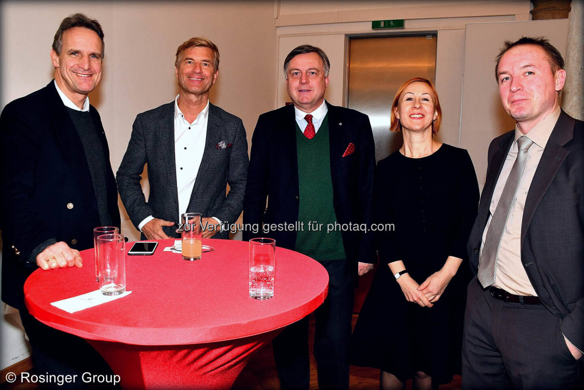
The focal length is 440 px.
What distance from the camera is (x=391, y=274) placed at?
219 cm

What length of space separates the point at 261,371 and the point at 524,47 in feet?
7.94

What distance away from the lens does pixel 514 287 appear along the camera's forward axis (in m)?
1.71

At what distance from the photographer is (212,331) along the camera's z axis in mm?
1158

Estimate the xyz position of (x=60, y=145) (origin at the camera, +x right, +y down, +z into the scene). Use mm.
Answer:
(-1028, -219, 1958)

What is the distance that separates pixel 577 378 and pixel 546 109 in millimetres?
1025

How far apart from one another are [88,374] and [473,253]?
1822mm

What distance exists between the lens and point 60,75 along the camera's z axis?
2098 millimetres

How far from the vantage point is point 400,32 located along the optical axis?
18.5 ft

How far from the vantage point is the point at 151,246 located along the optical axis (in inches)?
76.0

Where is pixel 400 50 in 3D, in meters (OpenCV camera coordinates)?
(1.41, -1.88, 5.76)

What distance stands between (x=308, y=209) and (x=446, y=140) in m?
3.75

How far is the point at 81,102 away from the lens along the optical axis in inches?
85.9

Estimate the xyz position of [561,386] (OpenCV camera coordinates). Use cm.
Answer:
(100, 71, 163)

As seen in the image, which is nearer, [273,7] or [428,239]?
[428,239]

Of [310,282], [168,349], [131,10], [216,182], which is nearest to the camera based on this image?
[168,349]

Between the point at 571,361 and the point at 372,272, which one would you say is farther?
the point at 372,272

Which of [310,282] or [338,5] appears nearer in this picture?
[310,282]

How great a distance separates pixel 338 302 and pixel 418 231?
59cm

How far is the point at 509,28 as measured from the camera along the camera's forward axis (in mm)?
4766

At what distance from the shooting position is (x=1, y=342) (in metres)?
2.71

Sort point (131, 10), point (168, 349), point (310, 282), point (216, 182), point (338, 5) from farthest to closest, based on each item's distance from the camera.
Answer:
point (338, 5) > point (131, 10) > point (216, 182) > point (310, 282) > point (168, 349)

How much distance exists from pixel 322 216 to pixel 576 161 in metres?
1.18
